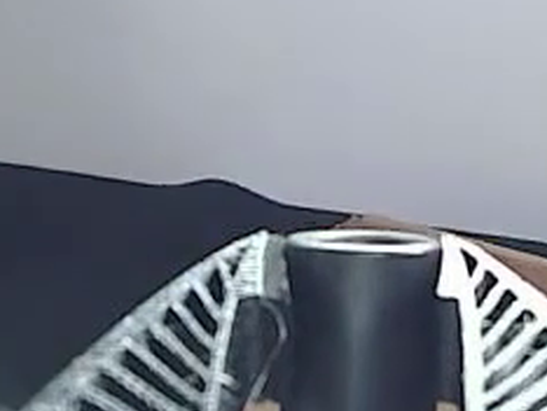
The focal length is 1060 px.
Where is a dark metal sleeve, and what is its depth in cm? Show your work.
Location: (361, 381)
Edges: (283, 395), (434, 400)
Span in the image = √((434 − 283)² + (400 − 395)²) = 151 px
Actual span ≈ 1.8 cm
Depth = focal length × actual span ÷ span in the image = 1060 × 1.8 ÷ 151 = 12.6 cm
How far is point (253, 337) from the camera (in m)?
0.120
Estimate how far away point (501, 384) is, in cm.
10.5
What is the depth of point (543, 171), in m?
0.515
